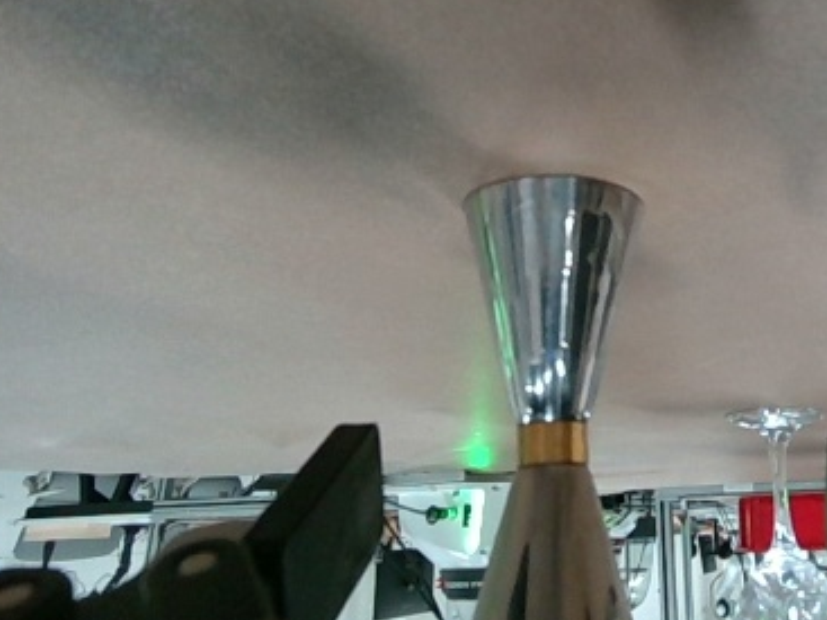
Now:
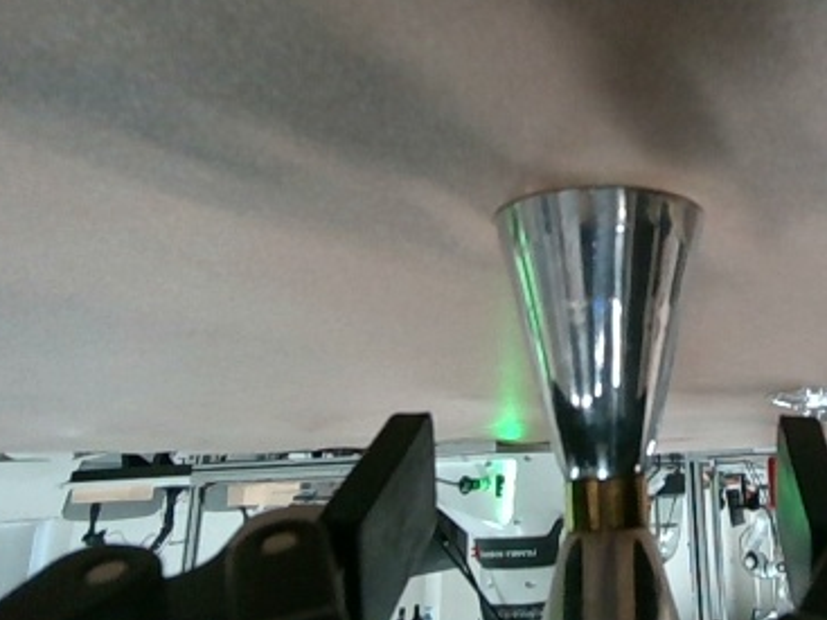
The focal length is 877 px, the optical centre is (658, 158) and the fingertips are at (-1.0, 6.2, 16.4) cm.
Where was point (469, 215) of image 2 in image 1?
[440, 202]
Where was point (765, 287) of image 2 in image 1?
[710, 287]
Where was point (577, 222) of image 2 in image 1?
[534, 204]
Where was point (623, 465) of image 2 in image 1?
[567, 411]
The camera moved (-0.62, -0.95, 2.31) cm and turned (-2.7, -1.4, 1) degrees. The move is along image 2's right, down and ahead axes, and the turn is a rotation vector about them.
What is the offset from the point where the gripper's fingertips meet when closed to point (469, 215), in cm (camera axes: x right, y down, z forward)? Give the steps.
Same point in image 1: (440, 202)
Lens distortion: small
Without the rotation = (440, 202) rotated by (2.7, 1.4, -1) degrees = (463, 164)
Shift in y = 164 - 215 = -51 px
Pixels from centre = 164 - 158 = 6 px
Depth = (focal length * move down - pixels from centre * move ahead) / shift = (877 * (-0.95) - 6 * 2.31) / (-51) = (-833.15 - 13.86) / (-51) = -847.01 / (-51) = 16.6 cm
Right of the camera = (x - centre x) * depth / focal length = (469 - 658) * 16.6 / 877 = -3.6 cm
Down from the camera = (y - centre y) * depth / focal length = (215 - 158) * 16.6 / 877 = 1.1 cm
Offset = (right, down, depth) - fingertips = (-3.6, 1.1, 16.6) - (-1.0, 6.2, 16.4) = (-2.6, -5.1, 0.2) cm
Between the fingers? no
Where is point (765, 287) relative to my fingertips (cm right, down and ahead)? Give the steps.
Same point in image 1: (710, 287)
Lens distortion: small
Without the rotation = (710, 287) rotated by (2.7, 1.4, -1) degrees = (733, 244)
Shift in y = 244 - 287 = -43 px
Pixels from centre = 244 - 158 = 86 px
Depth = (focal length * move down - pixels from centre * move ahead) / shift = (877 * (-0.95) - 86 * 2.31) / (-43) = (-833.15 - 198.66) / (-43) = -1031.81 / (-43) = 24.0 cm
Right of the camera = (x - centre x) * depth / focal length = (765 - 658) * 24.0 / 877 = 2.9 cm
Down from the camera = (y - centre y) * depth / focal length = (287 - 158) * 24.0 / 877 = 3.5 cm
Offset = (right, down, depth) - fingertips = (2.9, 3.5, 24.0) - (-1.0, 6.2, 16.4) = (3.9, -2.7, 7.6) cm
Between the fingers? no
